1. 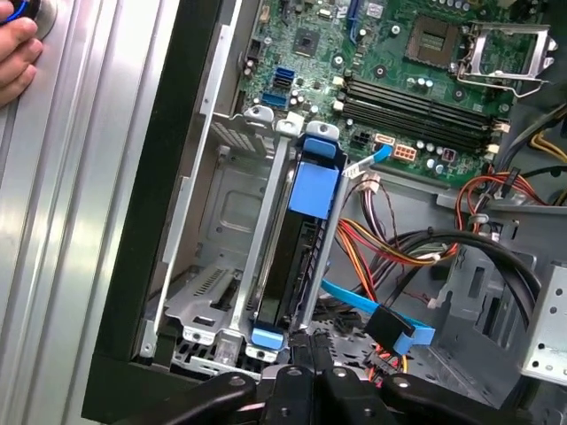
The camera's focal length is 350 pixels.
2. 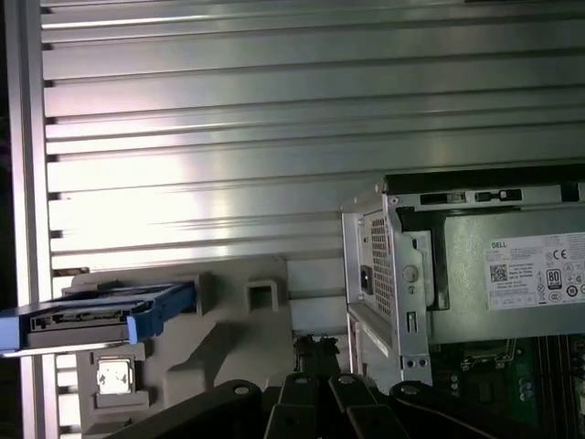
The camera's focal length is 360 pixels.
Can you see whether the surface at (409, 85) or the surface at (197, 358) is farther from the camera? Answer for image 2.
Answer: The surface at (409, 85)
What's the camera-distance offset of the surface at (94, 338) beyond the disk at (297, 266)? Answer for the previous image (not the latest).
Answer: 15.9 cm
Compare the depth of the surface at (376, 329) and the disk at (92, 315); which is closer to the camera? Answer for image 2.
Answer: The disk at (92, 315)
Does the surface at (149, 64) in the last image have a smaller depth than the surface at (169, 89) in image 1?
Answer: No
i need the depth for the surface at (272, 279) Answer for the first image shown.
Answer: 19.1 cm
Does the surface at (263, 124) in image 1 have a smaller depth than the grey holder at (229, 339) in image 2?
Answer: Yes
